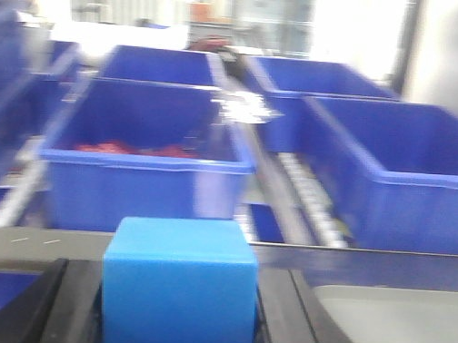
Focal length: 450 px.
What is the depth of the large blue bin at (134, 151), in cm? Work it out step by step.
Real span ≈ 35.1 cm
Opposite edges: (48, 161), (243, 140)
Apparent span = √((243 - 48)² + (161 - 140)²) = 196 px
Distance = focal length · real span / apparent span = 450 · 35.1 / 196 = 80.6 cm
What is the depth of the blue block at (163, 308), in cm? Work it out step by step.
Real span ≈ 3.4 cm
Opposite edges: (103, 307), (255, 311)
Apparent span = √((255 - 103)² + (311 - 307)²) = 152 px
Distance = focal length · real span / apparent span = 450 · 3.4 / 152 = 10.1 cm
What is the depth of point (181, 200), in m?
0.779
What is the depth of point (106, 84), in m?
1.112
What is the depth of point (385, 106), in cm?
115.0
